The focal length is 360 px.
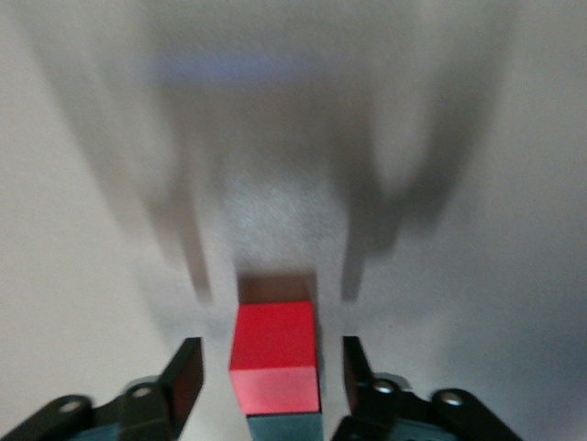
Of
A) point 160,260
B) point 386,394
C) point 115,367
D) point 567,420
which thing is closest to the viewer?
point 386,394

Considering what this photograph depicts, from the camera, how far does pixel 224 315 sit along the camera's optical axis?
18.0 cm

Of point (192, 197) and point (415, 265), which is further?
point (415, 265)

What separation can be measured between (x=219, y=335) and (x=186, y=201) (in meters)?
0.083

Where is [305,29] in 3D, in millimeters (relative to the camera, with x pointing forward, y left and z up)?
(108, -3, 59)

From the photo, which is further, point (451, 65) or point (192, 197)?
point (192, 197)

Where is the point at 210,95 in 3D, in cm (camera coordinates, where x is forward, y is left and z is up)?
(11.9, 2.9, 4.3)

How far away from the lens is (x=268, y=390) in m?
0.145

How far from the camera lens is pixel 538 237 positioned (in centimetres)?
15.4

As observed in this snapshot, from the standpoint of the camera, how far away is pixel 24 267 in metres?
0.161

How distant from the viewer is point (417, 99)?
12.1 cm

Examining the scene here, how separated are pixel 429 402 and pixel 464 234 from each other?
7.6 centimetres

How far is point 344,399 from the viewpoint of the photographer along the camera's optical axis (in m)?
0.223

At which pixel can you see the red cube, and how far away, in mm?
(275, 354), 144 mm

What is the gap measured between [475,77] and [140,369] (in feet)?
0.720

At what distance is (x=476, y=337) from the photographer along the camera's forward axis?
19.2 centimetres

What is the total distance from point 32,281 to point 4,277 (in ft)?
0.041

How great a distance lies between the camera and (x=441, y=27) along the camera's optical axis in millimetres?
108
